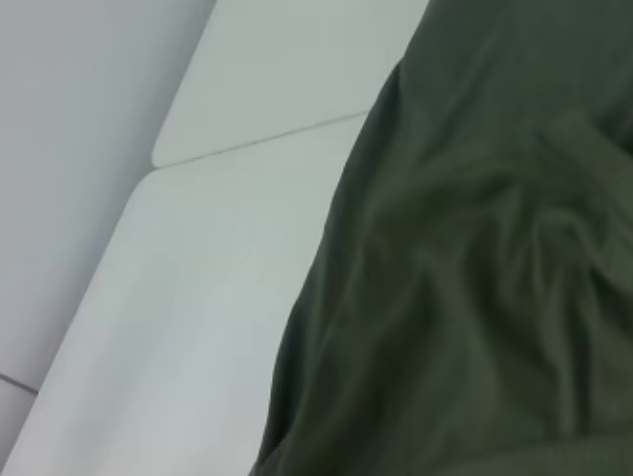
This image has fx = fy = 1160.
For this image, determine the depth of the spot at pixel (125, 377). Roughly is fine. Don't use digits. eighty centimetres
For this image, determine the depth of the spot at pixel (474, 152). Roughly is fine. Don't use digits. fifty-eight centimetres
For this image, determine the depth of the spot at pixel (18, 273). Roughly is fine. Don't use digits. ninety-two centimetres
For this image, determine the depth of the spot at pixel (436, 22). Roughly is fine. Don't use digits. sixty-seven centimetres
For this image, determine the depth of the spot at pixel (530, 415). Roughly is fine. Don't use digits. forty-seven centimetres
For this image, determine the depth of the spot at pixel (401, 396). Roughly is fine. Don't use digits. fifty-three centimetres
